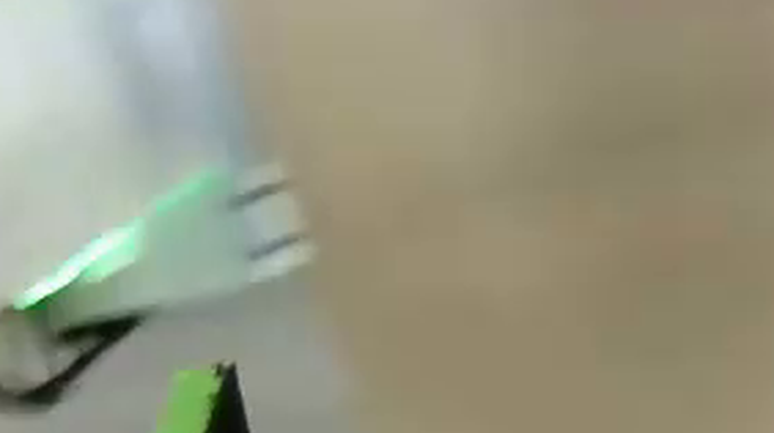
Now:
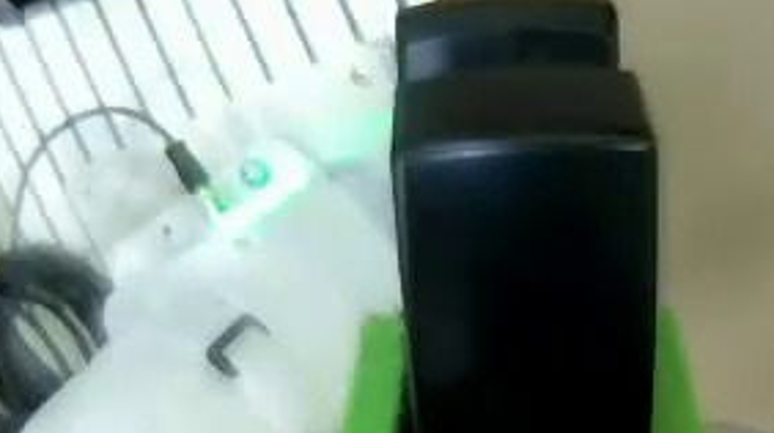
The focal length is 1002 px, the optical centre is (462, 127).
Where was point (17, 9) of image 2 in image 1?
out of view
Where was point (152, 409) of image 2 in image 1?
out of view
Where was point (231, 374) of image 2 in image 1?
out of view
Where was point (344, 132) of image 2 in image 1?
out of view
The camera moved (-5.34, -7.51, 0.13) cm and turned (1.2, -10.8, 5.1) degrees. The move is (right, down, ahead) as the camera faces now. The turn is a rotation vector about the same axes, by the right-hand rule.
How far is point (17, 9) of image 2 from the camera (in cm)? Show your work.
Match in image 1: out of view, so can't triangulate
Depth by eye ≈ 47.5 cm
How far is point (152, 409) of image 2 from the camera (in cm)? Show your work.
Match in image 1: out of view, so can't triangulate
Depth by eye ≈ 36.0 cm
